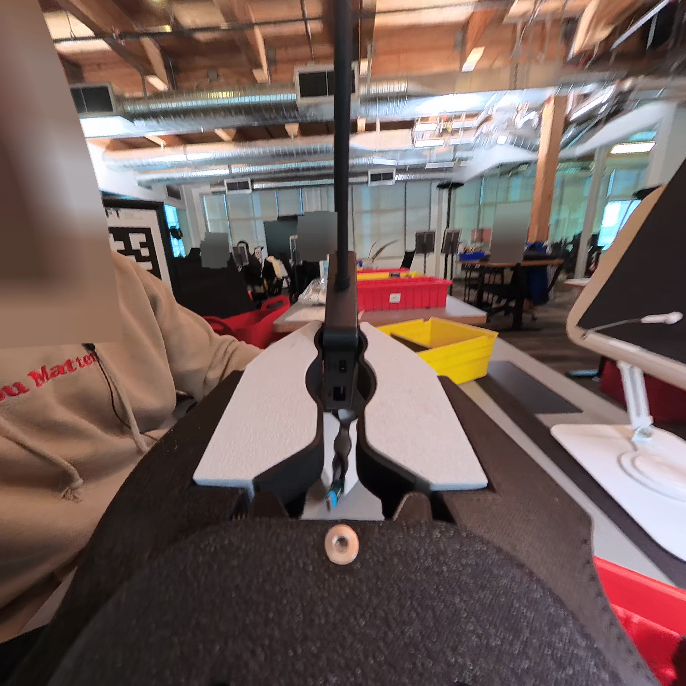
1. closer one? the point at (113, 159) / the point at (165, 70)
The point at (165, 70).
2. How far is the point at (72, 487) from me, looking through this camera? A rough figure will do.
~1 ft.
3. Camera distance of the point at (224, 312)? A rough figure will do.
~4 ft.
4. From where the camera sits, does the point at (401, 654) lie nearer than the point at (318, 463)?
Yes.
